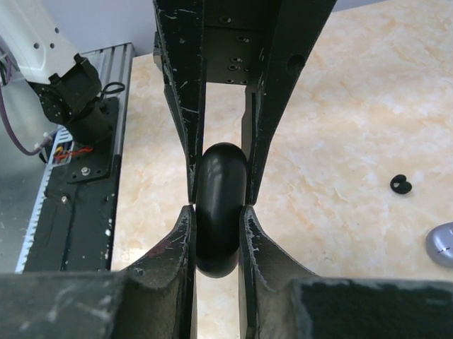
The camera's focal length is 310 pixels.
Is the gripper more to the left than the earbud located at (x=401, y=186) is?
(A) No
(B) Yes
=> B
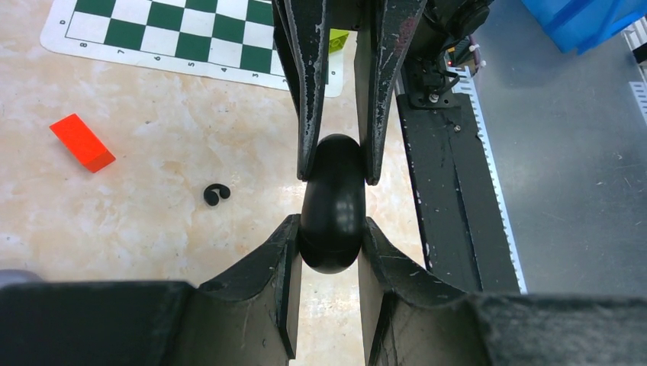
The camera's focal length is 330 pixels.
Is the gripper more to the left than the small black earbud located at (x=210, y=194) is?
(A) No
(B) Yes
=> A
